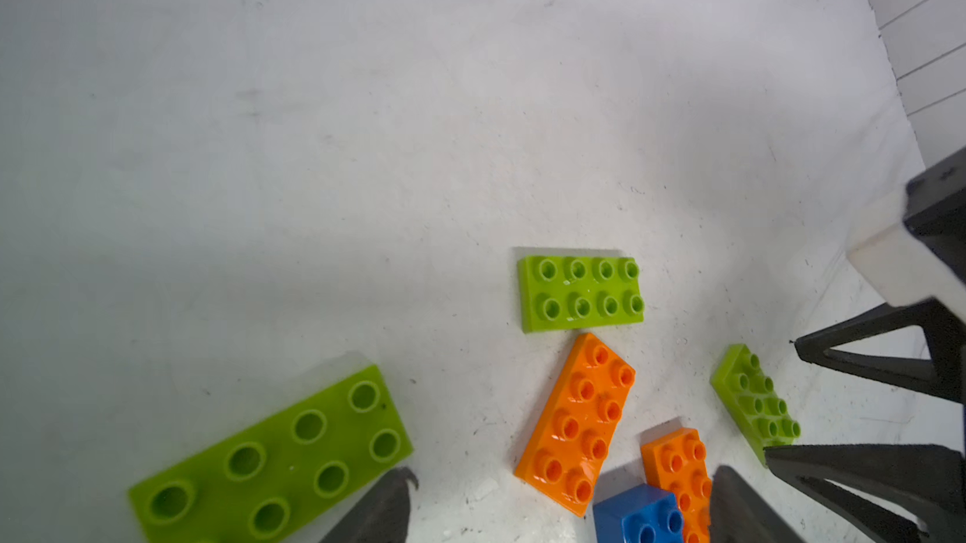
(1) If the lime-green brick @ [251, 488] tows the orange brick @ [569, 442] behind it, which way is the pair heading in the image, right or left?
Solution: left
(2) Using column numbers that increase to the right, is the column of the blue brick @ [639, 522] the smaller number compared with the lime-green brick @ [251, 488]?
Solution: no
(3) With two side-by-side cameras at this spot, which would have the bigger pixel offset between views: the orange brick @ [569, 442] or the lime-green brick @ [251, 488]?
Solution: the lime-green brick
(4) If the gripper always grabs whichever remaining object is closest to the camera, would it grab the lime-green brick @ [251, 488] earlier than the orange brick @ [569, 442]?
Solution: yes
